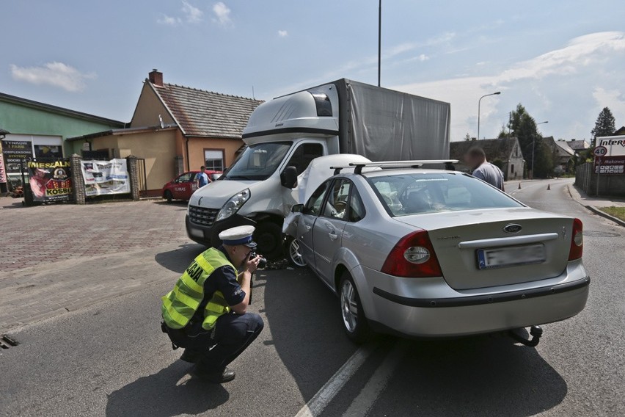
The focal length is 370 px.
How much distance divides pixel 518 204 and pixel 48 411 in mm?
4148

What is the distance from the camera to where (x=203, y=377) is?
291 centimetres

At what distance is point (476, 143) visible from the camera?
63312 mm

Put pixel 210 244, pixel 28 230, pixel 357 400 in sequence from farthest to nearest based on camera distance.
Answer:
pixel 28 230
pixel 210 244
pixel 357 400

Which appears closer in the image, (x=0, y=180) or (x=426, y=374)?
(x=426, y=374)

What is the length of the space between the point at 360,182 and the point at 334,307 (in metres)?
1.62

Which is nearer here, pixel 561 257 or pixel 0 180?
pixel 561 257

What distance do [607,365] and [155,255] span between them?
7213 mm

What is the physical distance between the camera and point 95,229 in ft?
34.5

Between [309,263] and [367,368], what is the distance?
2.06m

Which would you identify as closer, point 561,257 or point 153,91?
point 561,257

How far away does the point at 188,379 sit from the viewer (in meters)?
3.05

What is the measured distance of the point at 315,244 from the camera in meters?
4.55

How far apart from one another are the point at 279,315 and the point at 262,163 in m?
3.42

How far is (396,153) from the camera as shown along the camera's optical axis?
876cm

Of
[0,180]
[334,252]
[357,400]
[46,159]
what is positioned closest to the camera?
[357,400]

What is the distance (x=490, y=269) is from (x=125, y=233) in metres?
9.60

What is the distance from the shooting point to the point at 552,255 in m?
2.86

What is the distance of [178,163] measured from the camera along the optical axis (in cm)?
1997

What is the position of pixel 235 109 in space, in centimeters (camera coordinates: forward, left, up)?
(2458, 508, 653)

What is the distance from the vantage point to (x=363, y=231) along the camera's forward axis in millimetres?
3252

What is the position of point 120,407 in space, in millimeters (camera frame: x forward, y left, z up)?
(2699, 1383, -1431)

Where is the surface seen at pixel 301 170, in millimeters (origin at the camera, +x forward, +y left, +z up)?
(6957, 211, 702)
